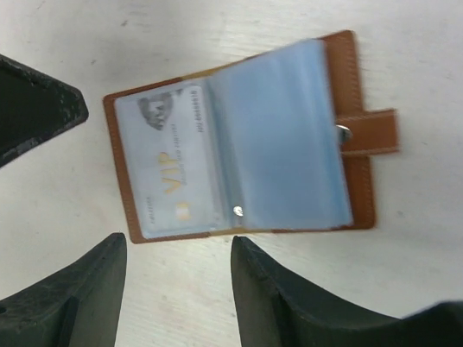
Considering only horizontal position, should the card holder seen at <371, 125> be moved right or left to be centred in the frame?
Left.
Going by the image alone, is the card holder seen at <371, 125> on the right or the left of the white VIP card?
Right.
